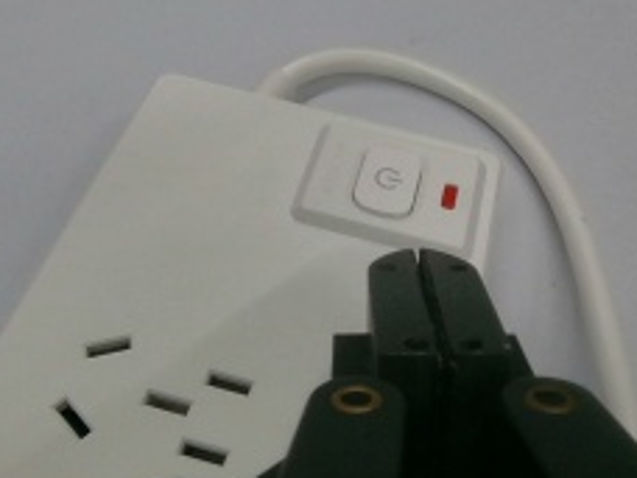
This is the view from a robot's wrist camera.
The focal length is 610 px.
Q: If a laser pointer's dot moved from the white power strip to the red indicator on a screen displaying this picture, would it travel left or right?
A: right
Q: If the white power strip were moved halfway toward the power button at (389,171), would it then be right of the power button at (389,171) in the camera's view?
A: no
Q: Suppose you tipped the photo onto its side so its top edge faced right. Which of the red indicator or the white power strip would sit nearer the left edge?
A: the white power strip
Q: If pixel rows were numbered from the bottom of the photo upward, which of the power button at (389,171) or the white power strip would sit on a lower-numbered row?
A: the white power strip
